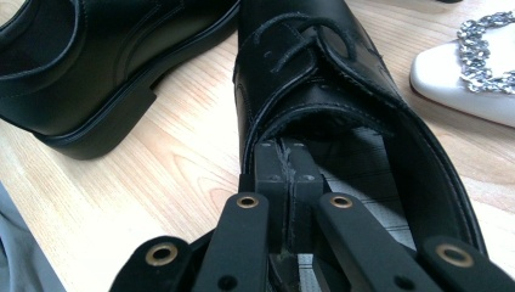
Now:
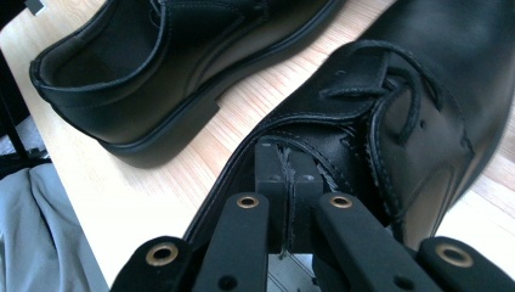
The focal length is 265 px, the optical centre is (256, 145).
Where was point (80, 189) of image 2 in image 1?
[25, 190]
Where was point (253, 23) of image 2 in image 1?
[171, 11]
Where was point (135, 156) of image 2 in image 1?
[74, 146]
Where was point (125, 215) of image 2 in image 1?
[72, 207]
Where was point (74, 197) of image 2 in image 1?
[19, 199]
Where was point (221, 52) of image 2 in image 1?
[144, 39]
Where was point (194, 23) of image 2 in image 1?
[110, 11]
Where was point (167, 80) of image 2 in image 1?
[92, 67]
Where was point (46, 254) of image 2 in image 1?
out of view
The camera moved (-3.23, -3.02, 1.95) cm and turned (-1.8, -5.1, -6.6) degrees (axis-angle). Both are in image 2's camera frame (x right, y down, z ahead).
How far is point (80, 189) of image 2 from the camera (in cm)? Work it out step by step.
In image 1: (25, 190)
Lens distortion: small
Corrected for the turn = (25, 190) rotated by (1.8, 5.1, 6.6) degrees = (61, 155)
Disparity in y = 155 - 189 = -34 px
Pixels from centre = 155 - 145 = 10 px
Depth = (focal length * move down - pixels from centre * move ahead) / disparity = (265 * (-3.02) - 10 * 1.95) / (-34) = (-800.3 - 19.5) / (-34) = -819.8 / (-34) = 24.1 cm
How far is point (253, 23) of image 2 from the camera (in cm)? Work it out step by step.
In image 1: (171, 11)
Lens distortion: small
Corrected for the turn = (171, 11) rotated by (1.8, 5.1, 6.6) degrees = (211, -4)
Disparity in x = 211 - 253 = -42 px
Pixels from centre = 211 - 256 = -45 px
Depth = (focal length * move right - pixels from centre * move ahead) / disparity = (265 * (-3.23) - (-45) * 1.95) / (-42) = (-855.95 - (-87.75)) / (-42) = -768.2 / (-42) = 18.3 cm
